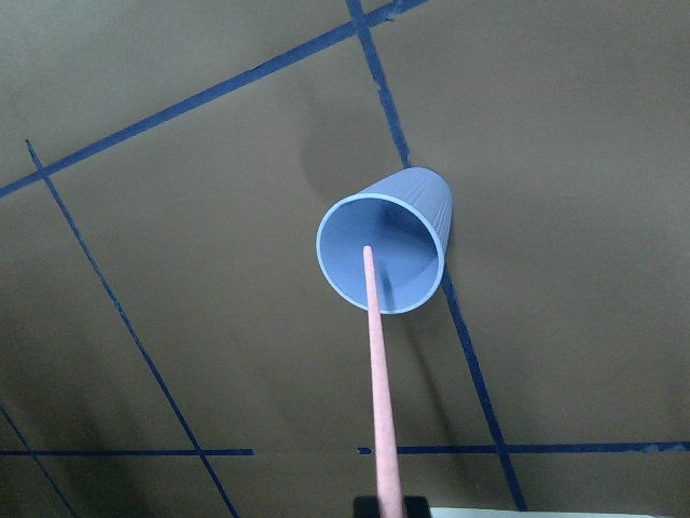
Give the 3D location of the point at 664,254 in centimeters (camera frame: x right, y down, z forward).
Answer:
(22.2, -0.2, 34.7)

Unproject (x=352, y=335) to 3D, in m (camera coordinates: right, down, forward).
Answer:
(0.005, 0.075, 0.482)

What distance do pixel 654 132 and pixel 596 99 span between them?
0.137 feet

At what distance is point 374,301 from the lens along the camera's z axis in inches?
10.15

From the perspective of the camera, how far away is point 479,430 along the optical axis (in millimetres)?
473

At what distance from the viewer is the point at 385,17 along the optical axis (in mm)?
351

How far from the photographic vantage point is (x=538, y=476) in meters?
0.47

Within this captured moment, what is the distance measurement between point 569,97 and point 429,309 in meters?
0.20

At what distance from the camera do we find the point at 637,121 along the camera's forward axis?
0.32 metres

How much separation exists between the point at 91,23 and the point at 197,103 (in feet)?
0.40

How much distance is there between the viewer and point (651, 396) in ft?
1.29

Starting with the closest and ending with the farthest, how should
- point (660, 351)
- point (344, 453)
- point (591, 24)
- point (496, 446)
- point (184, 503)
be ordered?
point (591, 24), point (660, 351), point (496, 446), point (344, 453), point (184, 503)

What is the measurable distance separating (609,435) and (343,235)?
0.958 feet

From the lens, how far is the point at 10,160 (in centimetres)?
56.0

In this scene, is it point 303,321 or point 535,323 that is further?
point 303,321

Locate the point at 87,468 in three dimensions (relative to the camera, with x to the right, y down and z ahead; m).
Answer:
(-0.416, 0.340, 0.800)

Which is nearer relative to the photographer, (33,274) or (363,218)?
(363,218)

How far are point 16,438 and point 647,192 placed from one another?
3.248 ft

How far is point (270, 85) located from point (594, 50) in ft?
0.78

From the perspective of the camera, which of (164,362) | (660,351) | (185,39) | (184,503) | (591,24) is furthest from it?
(184,503)

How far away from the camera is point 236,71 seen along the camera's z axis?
411 millimetres

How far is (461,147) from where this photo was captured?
36.9 cm

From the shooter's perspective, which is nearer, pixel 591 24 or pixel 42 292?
pixel 591 24
